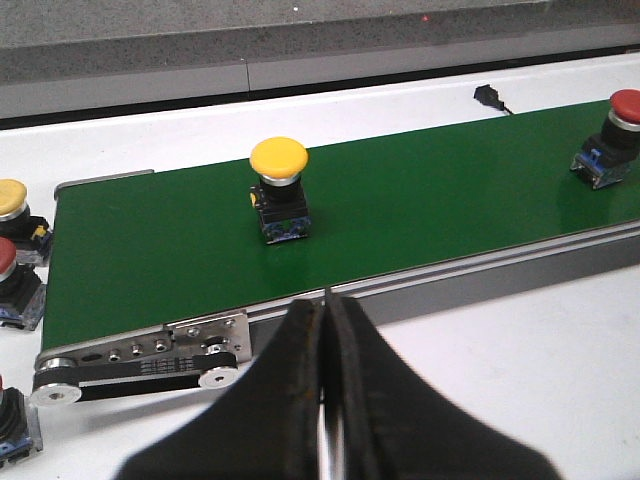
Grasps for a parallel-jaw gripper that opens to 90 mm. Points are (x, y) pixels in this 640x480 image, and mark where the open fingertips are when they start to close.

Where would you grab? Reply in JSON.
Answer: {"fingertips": [[235, 165], [326, 209]]}

